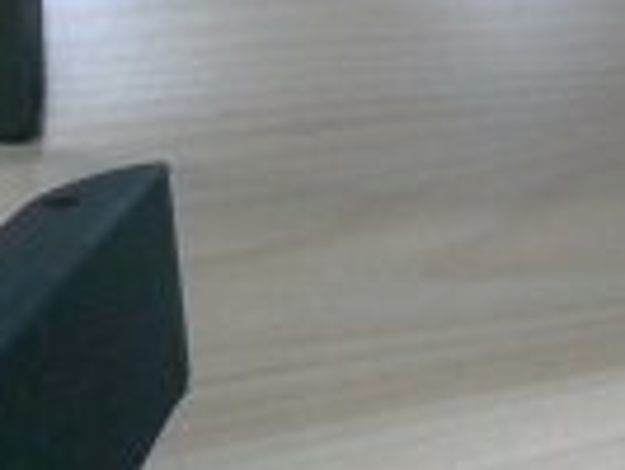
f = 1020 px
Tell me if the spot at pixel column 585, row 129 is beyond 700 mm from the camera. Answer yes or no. No.
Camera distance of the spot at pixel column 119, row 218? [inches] 3.3 in.
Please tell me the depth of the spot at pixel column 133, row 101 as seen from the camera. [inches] 10.2 in.
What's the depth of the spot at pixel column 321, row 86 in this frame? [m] 0.273 m.
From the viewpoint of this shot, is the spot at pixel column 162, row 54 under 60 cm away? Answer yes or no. Yes.
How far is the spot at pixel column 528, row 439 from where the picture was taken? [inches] 7.1 in.
